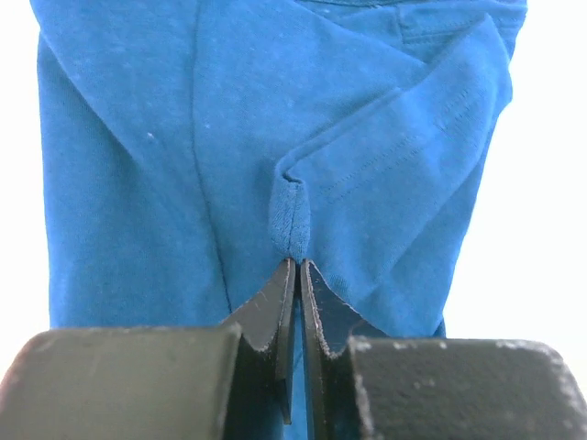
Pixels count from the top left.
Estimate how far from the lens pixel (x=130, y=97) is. 150 millimetres
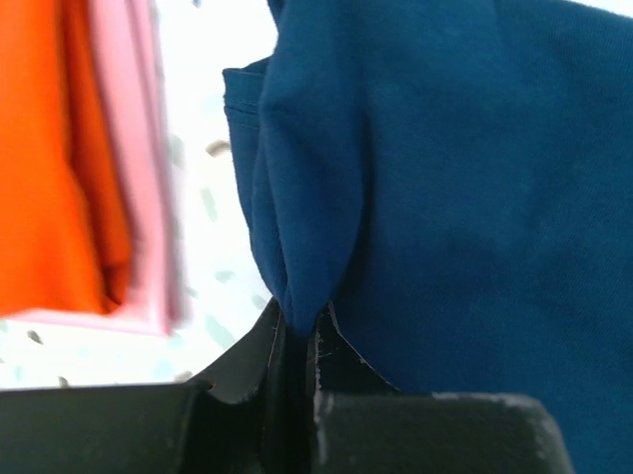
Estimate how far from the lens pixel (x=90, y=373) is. 243 millimetres
